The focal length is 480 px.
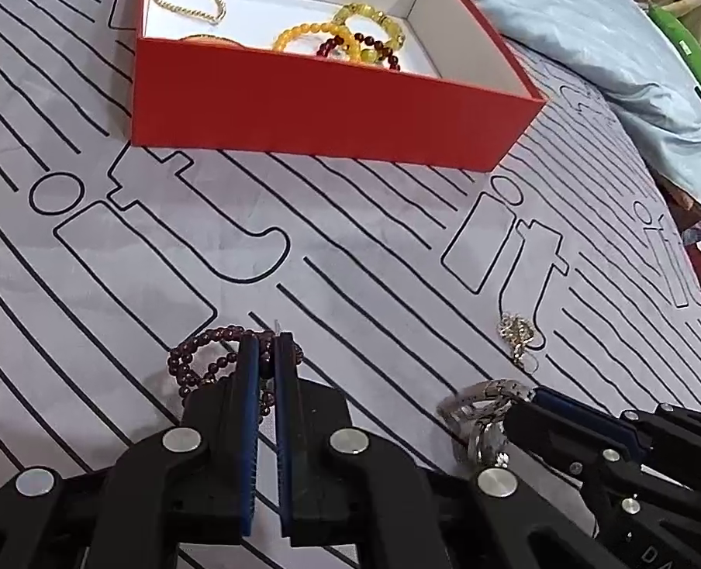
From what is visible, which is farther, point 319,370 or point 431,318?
point 431,318

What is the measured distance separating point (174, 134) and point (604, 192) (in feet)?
1.093

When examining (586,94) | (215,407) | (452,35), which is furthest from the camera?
(586,94)

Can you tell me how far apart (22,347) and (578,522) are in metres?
0.273

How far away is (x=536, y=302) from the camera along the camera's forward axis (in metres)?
0.265

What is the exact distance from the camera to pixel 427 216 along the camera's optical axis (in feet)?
0.849

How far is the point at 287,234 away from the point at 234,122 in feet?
0.194

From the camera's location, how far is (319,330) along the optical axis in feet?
0.674

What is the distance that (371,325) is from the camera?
0.710ft

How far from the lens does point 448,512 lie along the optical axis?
0.076 metres

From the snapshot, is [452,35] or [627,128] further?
[627,128]

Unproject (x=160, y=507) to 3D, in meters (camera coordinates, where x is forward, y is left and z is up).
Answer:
(0.063, 0.027, -0.035)

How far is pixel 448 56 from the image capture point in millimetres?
330

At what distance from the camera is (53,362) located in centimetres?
15.2

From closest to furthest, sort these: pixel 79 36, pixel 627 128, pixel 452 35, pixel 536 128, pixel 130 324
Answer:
pixel 130 324 → pixel 79 36 → pixel 452 35 → pixel 536 128 → pixel 627 128

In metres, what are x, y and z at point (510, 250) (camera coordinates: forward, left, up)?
(0.275, -0.096, 0.018)

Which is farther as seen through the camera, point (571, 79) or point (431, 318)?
point (571, 79)

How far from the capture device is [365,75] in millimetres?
202

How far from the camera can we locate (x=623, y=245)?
1.087 feet

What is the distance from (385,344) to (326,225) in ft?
0.212

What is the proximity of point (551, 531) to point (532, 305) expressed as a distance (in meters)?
0.213

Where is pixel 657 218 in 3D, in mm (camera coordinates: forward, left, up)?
(379, -293, 49)

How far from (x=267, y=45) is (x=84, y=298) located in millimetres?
207
